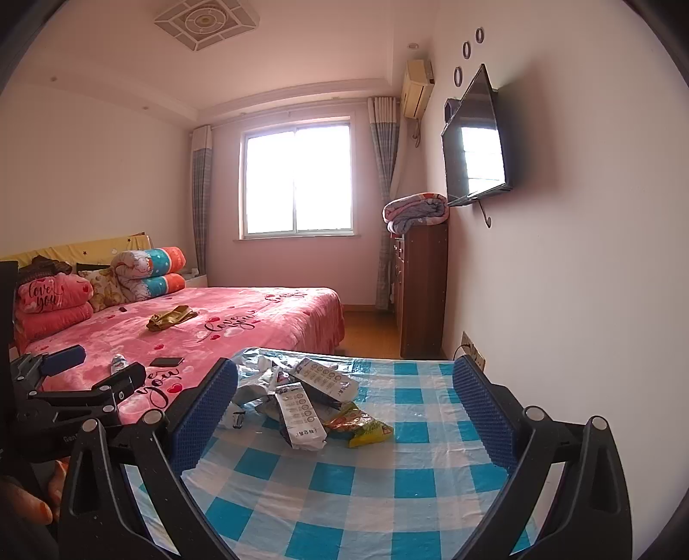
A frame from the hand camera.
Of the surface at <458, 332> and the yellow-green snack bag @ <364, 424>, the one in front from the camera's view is the yellow-green snack bag @ <364, 424>.
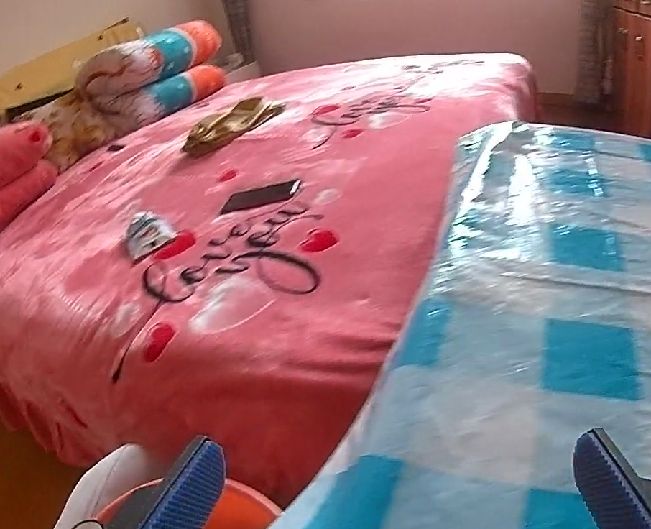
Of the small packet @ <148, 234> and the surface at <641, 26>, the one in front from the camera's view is the small packet @ <148, 234>.
